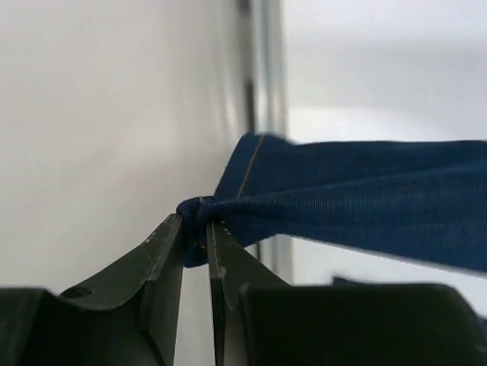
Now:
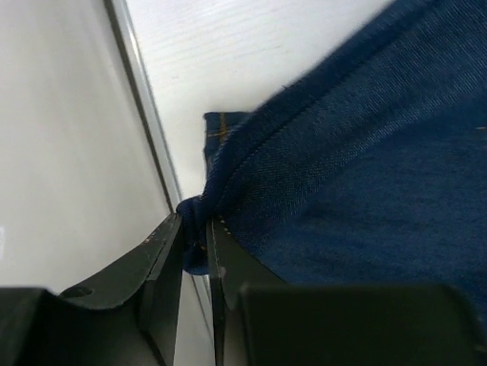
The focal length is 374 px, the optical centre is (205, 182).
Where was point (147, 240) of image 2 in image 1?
on the gripper
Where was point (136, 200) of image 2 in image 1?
hidden
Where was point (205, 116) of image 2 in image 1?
[336, 278]
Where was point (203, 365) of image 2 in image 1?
out of view
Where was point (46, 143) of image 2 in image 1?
hidden
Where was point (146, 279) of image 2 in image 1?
on the gripper
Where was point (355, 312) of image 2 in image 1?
on the gripper
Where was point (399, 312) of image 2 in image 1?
on the gripper
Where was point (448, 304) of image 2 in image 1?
on the gripper
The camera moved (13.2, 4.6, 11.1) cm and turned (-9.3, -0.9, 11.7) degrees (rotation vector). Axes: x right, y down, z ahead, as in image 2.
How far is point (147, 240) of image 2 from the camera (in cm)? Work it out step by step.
In image 1: it moves with the camera, so can't triangulate
Depth by eye: about 11.2 cm
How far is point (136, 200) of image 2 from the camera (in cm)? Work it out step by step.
In image 1: hidden, so can't triangulate
Depth by eye: about 31.5 cm
